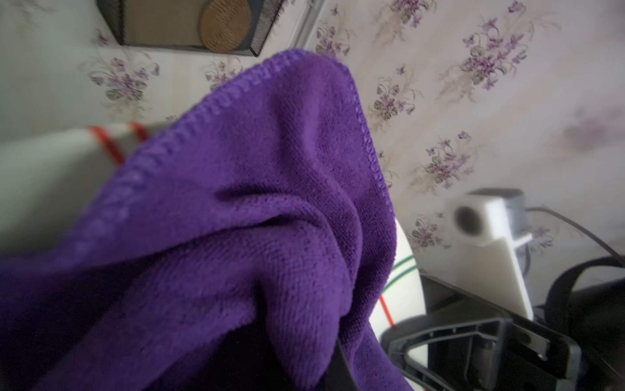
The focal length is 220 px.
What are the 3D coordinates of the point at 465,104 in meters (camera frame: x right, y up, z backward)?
(0.374, 0.197, -0.520)

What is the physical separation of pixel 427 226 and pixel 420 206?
0.07 m

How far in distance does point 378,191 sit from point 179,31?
416mm

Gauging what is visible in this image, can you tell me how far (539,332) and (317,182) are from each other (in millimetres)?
182

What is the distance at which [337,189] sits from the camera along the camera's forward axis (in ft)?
0.23

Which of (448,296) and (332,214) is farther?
(448,296)

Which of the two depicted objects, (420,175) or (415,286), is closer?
(415,286)

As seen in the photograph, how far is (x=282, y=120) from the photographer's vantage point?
6.5cm

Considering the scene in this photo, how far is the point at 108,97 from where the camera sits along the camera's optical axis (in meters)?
0.42

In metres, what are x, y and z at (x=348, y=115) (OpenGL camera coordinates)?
(0.013, 0.024, -0.074)

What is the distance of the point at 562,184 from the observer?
47.6cm

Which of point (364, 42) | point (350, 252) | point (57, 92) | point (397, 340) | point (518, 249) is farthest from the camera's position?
point (364, 42)

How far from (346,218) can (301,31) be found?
0.73 meters

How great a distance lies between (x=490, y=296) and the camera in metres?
0.17

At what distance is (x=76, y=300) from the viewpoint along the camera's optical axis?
54 mm

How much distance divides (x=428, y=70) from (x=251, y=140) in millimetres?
626

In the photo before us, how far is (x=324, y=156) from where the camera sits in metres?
0.07

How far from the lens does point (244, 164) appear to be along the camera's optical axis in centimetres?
6.3

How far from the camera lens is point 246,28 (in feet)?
1.37

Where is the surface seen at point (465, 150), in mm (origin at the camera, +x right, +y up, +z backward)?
(397, 101, -553)

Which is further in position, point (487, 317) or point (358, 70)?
point (358, 70)

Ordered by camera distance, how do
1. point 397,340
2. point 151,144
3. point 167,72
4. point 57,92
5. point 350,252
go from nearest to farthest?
point 151,144, point 350,252, point 397,340, point 57,92, point 167,72

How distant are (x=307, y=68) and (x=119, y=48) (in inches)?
19.77
